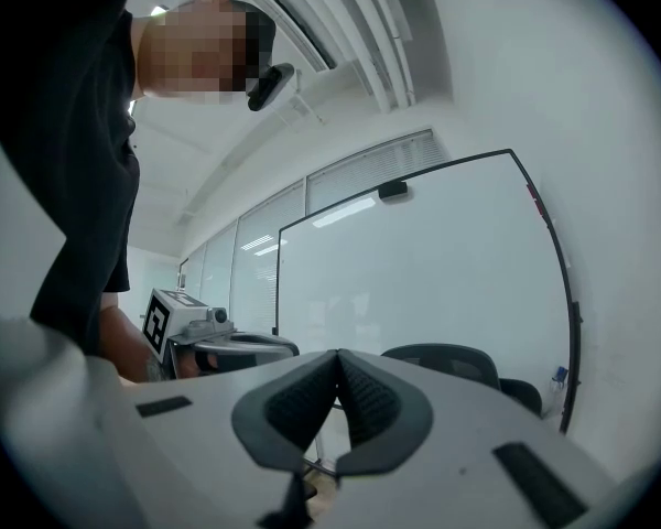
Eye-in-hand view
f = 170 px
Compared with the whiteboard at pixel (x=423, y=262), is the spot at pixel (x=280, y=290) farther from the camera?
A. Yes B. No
A
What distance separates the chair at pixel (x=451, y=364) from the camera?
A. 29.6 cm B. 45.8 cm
A
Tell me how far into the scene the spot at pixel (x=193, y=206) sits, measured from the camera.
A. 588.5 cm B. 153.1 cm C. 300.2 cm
C
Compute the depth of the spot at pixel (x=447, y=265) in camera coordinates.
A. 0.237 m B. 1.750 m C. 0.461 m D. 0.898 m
C
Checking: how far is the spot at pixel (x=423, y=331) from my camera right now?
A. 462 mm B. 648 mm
A
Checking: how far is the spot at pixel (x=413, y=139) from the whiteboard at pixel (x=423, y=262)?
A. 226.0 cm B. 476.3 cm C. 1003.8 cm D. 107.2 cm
D
